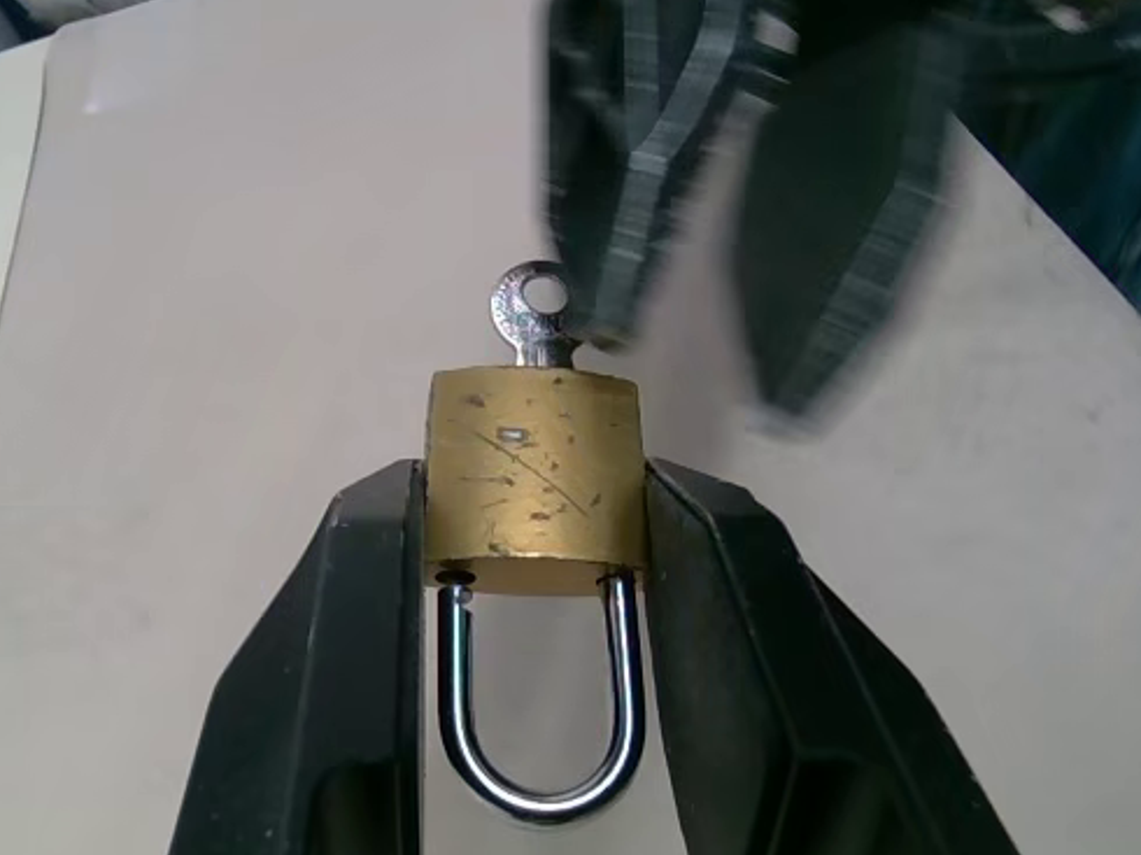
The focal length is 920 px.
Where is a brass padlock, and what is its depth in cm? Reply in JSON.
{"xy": [532, 441], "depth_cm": 9.7}
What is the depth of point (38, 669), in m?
0.252
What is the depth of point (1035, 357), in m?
0.232
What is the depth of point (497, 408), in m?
0.100
